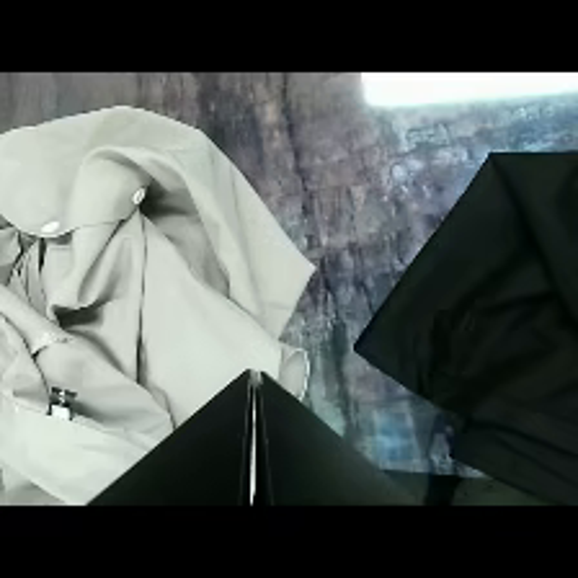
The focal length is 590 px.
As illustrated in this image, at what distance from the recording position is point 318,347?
0.411 m

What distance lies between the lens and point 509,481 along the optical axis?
37.1 cm

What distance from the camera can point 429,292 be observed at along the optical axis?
388mm

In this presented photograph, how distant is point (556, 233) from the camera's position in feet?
1.196

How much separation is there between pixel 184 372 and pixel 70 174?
0.183m

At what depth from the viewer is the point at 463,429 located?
0.384 meters

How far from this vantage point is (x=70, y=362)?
411 mm

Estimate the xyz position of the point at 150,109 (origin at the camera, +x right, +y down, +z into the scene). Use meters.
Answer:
(-0.075, -0.160, 0.448)

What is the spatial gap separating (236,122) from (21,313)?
0.680 ft

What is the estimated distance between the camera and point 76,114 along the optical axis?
46.7 cm

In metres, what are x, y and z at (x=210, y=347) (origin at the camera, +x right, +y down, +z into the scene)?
(-0.028, 0.018, 0.406)

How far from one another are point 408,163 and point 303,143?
0.074 metres

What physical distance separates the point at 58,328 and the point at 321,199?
20.6 cm

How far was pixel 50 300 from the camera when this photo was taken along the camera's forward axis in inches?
16.44

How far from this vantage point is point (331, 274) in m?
0.408

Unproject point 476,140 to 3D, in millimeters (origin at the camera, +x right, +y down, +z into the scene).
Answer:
(145, -116, 381)

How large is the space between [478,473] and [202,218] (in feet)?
0.829

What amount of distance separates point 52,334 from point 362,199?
23.3 cm
